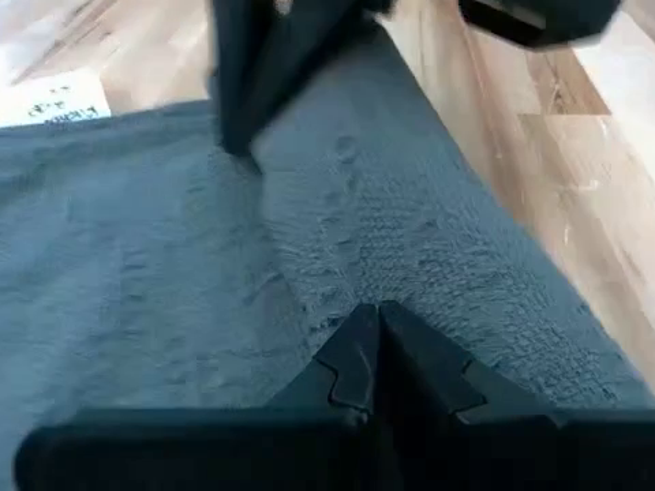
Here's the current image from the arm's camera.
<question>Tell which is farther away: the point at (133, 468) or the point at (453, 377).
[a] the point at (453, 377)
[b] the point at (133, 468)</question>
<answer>a</answer>
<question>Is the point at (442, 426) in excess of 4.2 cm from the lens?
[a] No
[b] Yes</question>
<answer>b</answer>
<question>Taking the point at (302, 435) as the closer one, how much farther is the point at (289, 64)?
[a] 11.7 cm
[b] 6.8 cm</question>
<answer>a</answer>
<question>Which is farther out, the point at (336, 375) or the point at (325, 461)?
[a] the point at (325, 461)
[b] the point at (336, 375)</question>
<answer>b</answer>
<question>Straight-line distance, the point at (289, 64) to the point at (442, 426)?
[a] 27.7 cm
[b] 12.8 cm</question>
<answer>b</answer>
